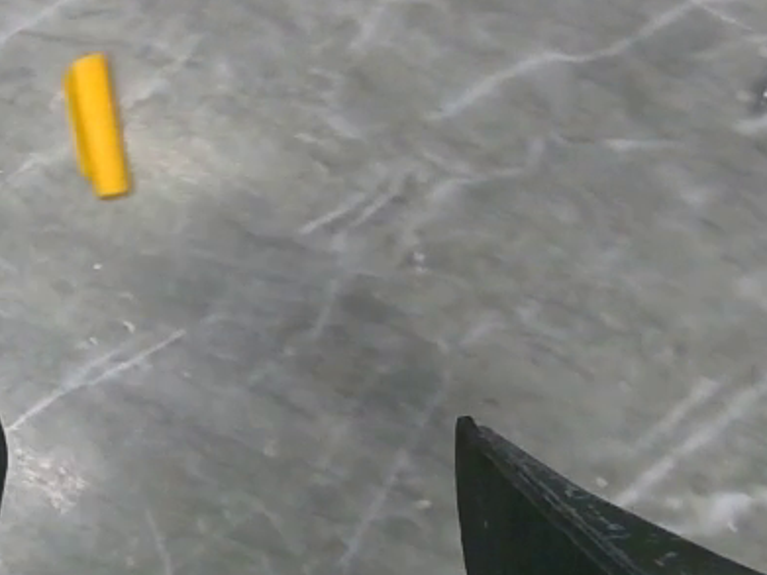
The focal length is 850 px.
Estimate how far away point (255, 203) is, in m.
0.272
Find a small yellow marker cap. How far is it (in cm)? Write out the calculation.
Pixel: (101, 146)
Opposite edges: (83, 57), (109, 196)
Span in pixels = sqrt((109 - 83)**2 + (196 - 57)**2) = 141 px
Actual span ~ 4.2 cm
Distance = focal length * actual span / span in pixels = 850 * 4.2 / 141 = 25.3 cm
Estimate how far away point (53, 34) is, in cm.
26.1
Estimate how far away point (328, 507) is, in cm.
28.6
